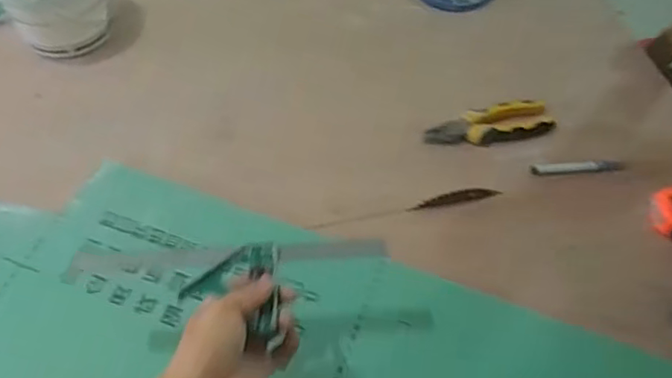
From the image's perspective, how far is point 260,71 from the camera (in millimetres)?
883

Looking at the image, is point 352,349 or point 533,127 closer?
point 352,349

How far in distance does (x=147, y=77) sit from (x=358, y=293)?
0.479 metres

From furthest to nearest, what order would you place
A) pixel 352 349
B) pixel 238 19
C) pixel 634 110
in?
pixel 238 19
pixel 634 110
pixel 352 349

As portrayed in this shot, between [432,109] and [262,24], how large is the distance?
12.42 inches

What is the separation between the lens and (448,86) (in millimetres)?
825

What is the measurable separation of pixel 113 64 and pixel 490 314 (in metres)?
0.664

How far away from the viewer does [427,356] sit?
0.670m

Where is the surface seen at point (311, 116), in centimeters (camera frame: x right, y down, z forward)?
(-3.6, -10.5, 83.8)

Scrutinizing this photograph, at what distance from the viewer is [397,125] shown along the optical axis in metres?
0.810

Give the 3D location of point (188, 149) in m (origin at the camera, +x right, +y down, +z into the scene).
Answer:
(-0.214, -0.058, 0.847)

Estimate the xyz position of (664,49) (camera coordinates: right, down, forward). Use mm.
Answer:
(559, -237, 952)

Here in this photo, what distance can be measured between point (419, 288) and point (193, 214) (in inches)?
12.00

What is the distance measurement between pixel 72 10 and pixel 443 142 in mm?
567

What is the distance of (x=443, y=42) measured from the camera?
2.799 ft

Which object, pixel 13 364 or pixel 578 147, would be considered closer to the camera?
pixel 13 364

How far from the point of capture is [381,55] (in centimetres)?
85.8

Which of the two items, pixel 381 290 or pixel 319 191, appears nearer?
pixel 381 290

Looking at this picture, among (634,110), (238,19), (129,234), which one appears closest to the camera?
(129,234)

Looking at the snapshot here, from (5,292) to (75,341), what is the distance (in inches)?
4.17

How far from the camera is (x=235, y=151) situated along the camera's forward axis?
0.838m

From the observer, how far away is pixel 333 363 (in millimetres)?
645

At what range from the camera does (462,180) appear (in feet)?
2.553
